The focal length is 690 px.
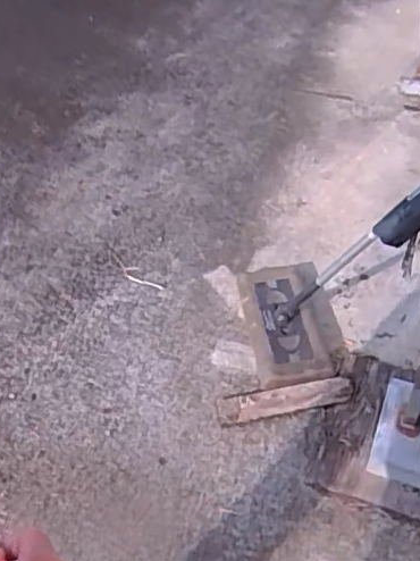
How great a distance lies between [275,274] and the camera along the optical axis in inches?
58.70

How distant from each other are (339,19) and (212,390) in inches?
57.53

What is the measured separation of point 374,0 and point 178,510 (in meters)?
2.016

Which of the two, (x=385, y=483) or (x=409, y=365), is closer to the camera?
(x=385, y=483)

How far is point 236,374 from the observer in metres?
1.340

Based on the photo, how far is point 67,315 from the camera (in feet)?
4.845

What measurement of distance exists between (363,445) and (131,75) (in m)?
1.416

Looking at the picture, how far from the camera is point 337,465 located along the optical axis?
1.197 metres

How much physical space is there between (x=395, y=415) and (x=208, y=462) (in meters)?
0.340

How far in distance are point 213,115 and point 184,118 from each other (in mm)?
92

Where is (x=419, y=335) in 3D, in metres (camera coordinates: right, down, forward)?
(0.417, 0.110, 1.363)

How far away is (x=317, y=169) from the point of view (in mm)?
1769

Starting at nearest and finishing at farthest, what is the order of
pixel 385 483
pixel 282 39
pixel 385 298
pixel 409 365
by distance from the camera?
pixel 385 483
pixel 409 365
pixel 385 298
pixel 282 39

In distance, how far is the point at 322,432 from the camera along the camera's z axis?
124.0 cm

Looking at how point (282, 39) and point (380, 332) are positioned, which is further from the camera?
point (282, 39)

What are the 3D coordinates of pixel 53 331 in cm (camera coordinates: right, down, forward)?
(-32.2, 10.5, 144.4)

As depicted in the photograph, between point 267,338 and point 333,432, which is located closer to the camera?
point 333,432

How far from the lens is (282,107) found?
1.918 metres

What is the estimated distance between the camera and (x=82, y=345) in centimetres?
142.4

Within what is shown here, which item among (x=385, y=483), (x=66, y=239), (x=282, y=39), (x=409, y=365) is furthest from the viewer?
(x=282, y=39)

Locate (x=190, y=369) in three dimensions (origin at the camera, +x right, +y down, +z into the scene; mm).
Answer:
(-39, 175, 1361)

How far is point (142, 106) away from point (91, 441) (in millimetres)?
1128

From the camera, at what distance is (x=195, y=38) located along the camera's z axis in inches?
89.56
